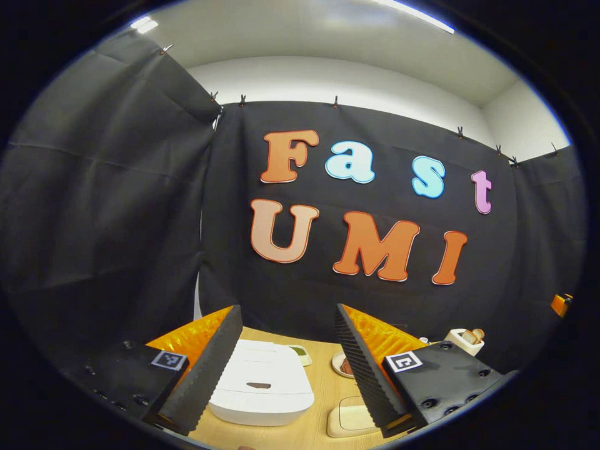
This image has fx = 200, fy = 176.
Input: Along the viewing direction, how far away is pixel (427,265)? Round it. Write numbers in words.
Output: Seventy-six centimetres
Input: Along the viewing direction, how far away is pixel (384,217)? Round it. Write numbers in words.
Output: Eighty-one centimetres
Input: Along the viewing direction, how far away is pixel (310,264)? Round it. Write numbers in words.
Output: Eighty-six centimetres
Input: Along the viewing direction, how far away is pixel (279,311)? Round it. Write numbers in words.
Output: Eighty-eight centimetres
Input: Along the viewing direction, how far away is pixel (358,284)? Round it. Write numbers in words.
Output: Eighty-one centimetres
